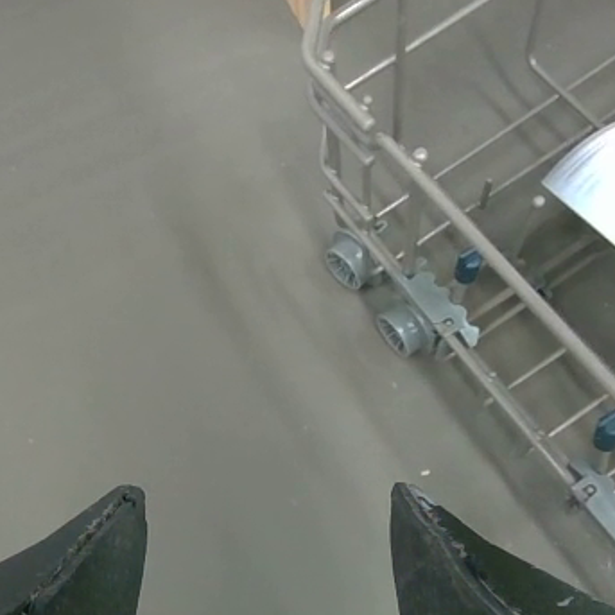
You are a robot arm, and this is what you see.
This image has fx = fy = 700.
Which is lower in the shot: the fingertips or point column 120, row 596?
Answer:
Point column 120, row 596 is lower in the shot.
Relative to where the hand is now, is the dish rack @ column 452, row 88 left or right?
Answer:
Right.
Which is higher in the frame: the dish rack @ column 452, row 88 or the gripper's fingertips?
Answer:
The dish rack @ column 452, row 88 is higher in the frame.
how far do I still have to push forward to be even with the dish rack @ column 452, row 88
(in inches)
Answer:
13.2 inches ahead.
